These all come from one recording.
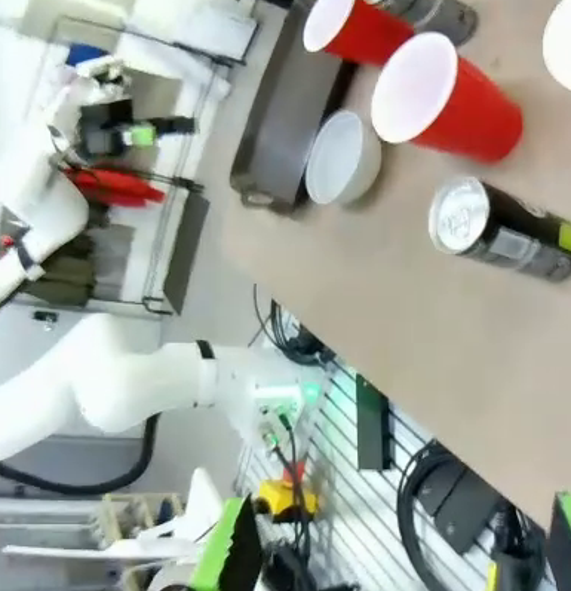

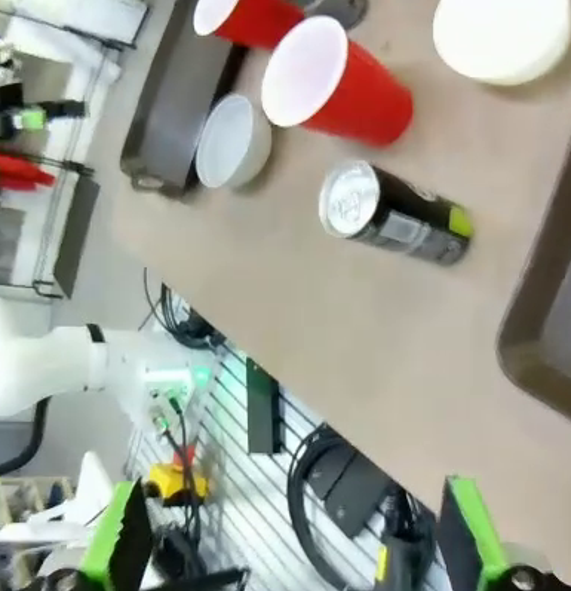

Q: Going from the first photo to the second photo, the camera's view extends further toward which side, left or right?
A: right
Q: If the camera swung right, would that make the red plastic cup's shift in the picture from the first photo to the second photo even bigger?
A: yes
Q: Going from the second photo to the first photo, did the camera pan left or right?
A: left
